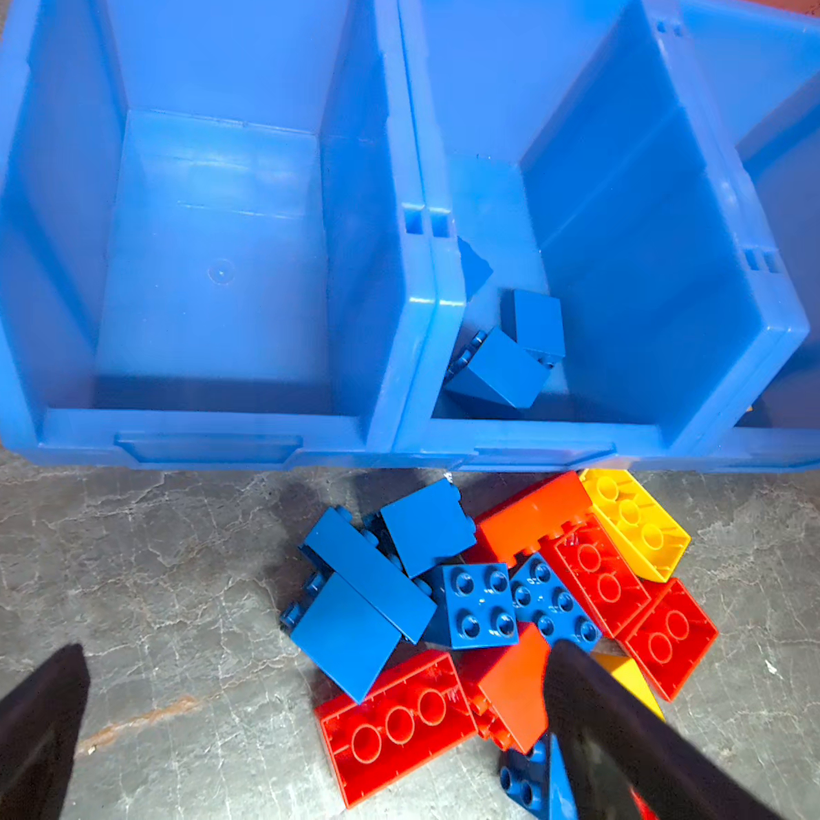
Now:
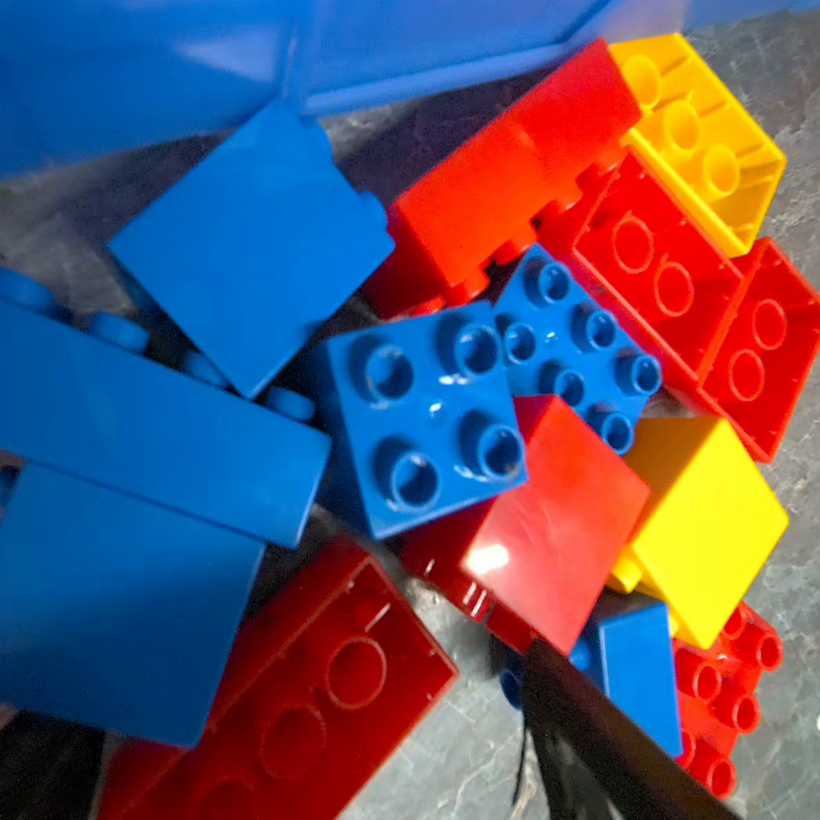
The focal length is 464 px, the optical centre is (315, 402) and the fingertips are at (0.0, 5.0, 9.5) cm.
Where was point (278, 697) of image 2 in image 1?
[396, 701]
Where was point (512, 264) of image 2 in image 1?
[525, 558]
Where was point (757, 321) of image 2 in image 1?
[669, 621]
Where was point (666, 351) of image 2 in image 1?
[602, 618]
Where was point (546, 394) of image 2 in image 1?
[533, 623]
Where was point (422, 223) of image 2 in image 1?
[488, 532]
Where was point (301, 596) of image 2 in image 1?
[413, 663]
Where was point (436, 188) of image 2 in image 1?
[496, 521]
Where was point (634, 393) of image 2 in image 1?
[583, 639]
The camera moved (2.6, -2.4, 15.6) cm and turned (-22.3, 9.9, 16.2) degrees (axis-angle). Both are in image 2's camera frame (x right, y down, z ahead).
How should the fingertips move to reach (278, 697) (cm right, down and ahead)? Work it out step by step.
Match in image 1: (396, 701)
Lens distortion: small
With the camera's turn undone = (396, 701) rotated by (22.3, -9.9, -16.2) degrees = (354, 468)
Disparity in y = 468 − 697 = -229 px
Pixels from centre = 468 − 402 = 66 px
Depth = (focal length × move down − pixels from centre × move ahead) ÷ disparity = (464 × (-2.4) − 66 × 15.6) ÷ (-229) = (-1113.6 − 1029.6) ÷ (-229) = -2143.2 ÷ (-229) = 9.4 cm
Right of the camera ≈ -0.7 cm
Down from the camera ≈ 5.6 cm
From the fingertips = (right, down, depth) − fingertips = (-0.7, 5.6, 9.4) − (0.0, 5.0, 9.5) = (-0.7, 0.6, -0.1) cm
Is that point where the fingertips would close? yes
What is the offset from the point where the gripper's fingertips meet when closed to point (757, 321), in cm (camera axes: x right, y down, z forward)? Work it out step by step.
Match in image 1: (669, 621)
Lens distortion: small
With the camera's turn undone = (669, 621) rotated by (22.3, -9.9, -16.2) degrees = (556, 339)
Disparity in x = 556 − 757 = -201 px
Pixels from centre = 556 − 315 = 241 px
Depth = (focal length × move right − pixels from centre × move ahead) ÷ disparity = (464 × 2.6 − 241 × 15.6) ÷ (-201) = (1206.4 − 3759.6) ÷ (-201) = -2553.2 ÷ (-201) = 12.7 cm
Right of the camera ≈ 12.2 cm
Down from the camera ≈ -2.1 cm
From the fingertips = (right, down, depth) − fingertips = (12.2, -2.1, 12.7) − (0.0, 5.0, 9.5) = (12.2, -7.1, 3.2) cm
Is that point where the fingertips would close? no
